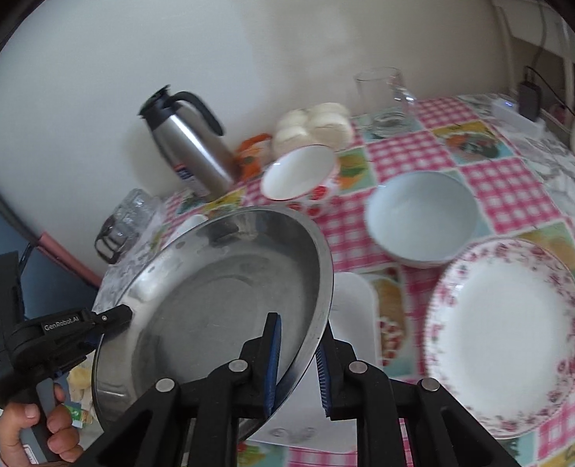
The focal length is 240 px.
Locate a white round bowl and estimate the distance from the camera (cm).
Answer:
(421, 217), 23.0 cm

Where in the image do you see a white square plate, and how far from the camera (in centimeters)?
[351,306], 21.4 centimeters

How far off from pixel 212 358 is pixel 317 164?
29.2 centimetres

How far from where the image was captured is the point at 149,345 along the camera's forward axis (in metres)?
0.182

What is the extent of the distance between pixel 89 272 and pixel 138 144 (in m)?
1.309

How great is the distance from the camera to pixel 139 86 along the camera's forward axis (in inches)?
18.40

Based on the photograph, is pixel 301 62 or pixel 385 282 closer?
pixel 385 282

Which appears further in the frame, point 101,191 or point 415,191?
point 101,191

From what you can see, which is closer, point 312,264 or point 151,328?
point 312,264

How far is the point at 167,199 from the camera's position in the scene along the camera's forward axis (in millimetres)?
728

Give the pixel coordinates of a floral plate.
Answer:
(507, 334)

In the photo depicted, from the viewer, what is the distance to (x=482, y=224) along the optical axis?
8.31 inches

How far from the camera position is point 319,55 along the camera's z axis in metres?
0.423

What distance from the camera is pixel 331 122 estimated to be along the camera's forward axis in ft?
1.230

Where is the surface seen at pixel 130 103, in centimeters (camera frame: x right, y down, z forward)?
(-44.7, -38.6, 50.1)

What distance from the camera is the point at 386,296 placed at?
225 mm

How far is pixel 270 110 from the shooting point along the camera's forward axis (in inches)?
21.20

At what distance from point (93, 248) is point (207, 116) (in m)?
1.212

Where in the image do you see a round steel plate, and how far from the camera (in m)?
(219, 306), 0.186 m

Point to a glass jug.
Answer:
(386, 96)

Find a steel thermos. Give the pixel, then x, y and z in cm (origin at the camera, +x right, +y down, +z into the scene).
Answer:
(192, 147), at (-19.6, -18.2, 44.7)

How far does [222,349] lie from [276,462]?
0.146 meters

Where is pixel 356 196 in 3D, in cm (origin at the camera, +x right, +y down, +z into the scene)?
(9.8, -5.4, 33.1)
